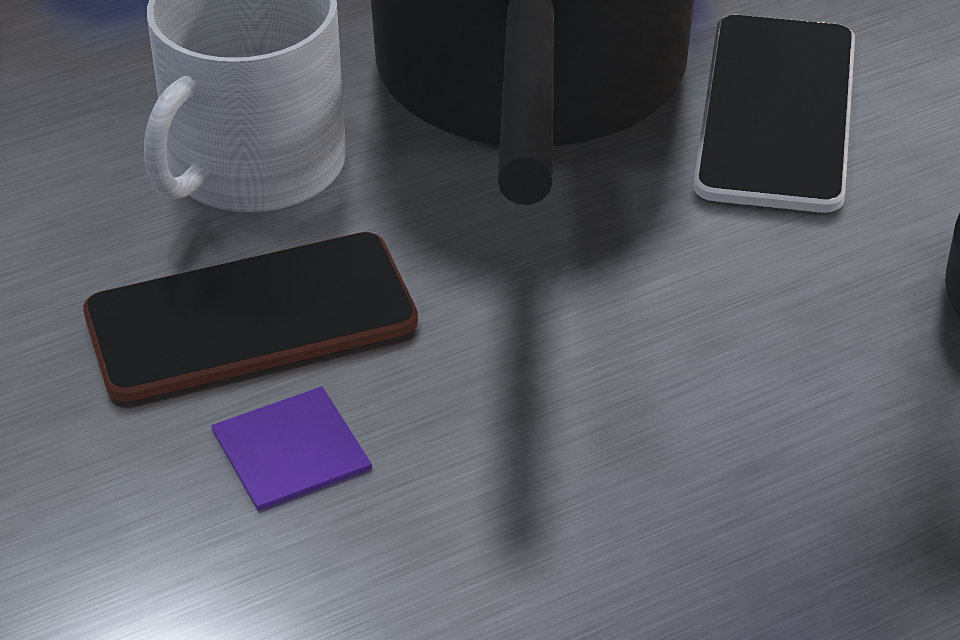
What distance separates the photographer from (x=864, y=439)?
0.87 metres

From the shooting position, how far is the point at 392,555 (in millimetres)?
827

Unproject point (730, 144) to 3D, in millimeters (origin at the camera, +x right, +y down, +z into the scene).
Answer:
(123, -87, 1008)

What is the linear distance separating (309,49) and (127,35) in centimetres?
19.1

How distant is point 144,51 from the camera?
1081 millimetres

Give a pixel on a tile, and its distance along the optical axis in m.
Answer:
(290, 448), 0.866 m

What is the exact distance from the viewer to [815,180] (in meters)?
0.99

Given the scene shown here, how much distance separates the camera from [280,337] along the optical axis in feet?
2.98

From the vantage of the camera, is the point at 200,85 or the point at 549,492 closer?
the point at 549,492

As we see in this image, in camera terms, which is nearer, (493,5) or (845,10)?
(493,5)

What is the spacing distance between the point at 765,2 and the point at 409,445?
1.240ft

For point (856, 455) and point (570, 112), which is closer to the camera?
point (856, 455)

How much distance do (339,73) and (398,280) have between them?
11.2 cm

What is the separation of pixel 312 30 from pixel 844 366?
30.8cm

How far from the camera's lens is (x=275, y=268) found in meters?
0.94

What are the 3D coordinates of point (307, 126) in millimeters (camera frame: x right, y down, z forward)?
(-81, -91, 964)

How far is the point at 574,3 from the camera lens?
37.84 inches

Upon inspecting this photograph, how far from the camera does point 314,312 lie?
920 millimetres
